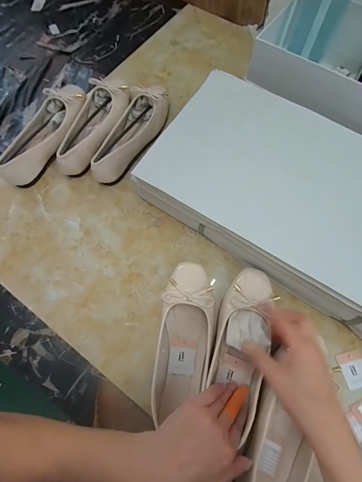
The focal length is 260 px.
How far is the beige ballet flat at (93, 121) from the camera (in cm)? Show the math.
Edges: (114, 79), (70, 176)
Actual size ≈ 21.1 cm
Size in pixels = sqrt((114 - 70)^2 + (176 - 79)^2) = 107 px
Depth = focal length * actual size / size in pixels = 260 * 21.1 / 107 = 51.3 cm
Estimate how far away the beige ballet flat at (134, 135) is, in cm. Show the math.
Edges: (160, 86), (104, 184)
Actual size ≈ 22.0 cm
Size in pixels = sqrt((160 - 104)^2 + (184 - 86)^2) = 113 px
Depth = focal length * actual size / size in pixels = 260 * 22.0 / 113 = 50.6 cm
